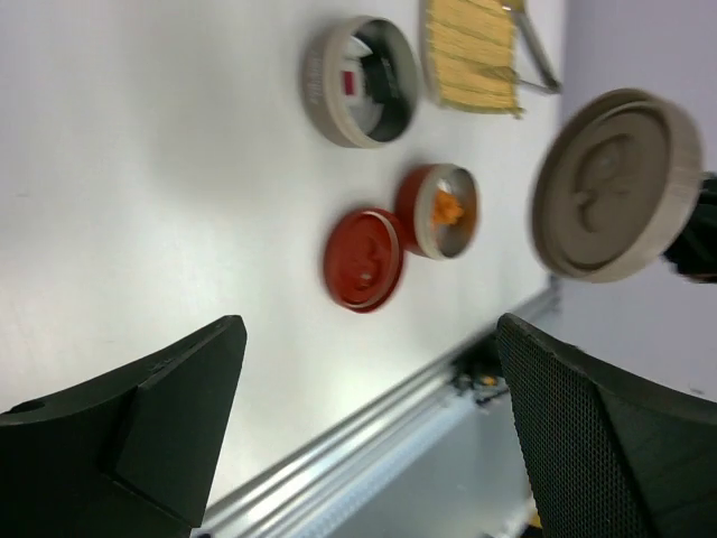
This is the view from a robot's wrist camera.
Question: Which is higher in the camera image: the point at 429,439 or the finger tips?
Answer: The finger tips.

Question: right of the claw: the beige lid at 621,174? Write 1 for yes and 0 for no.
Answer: 1

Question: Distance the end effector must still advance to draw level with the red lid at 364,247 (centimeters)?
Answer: Around 25.2 centimeters.

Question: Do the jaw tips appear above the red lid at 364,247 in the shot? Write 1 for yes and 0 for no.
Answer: 0.

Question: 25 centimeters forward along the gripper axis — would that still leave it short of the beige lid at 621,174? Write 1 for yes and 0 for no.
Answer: 0

